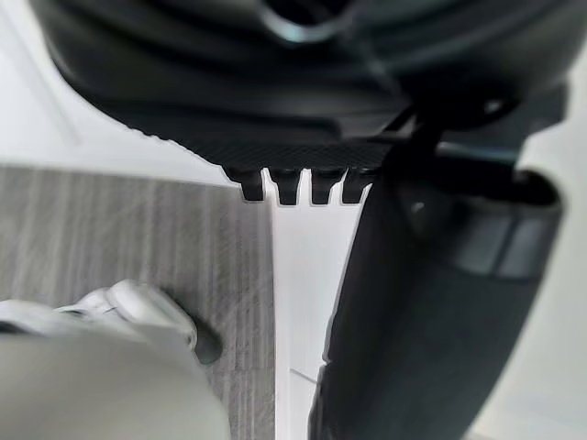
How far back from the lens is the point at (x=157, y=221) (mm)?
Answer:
599 millimeters
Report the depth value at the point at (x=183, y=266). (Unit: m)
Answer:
0.597 meters
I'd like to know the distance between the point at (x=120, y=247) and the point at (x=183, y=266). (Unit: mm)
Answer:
127 millimeters
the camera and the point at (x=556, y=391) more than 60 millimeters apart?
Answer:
yes
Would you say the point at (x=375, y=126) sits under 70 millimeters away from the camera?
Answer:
yes
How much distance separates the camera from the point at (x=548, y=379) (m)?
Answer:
0.135 meters
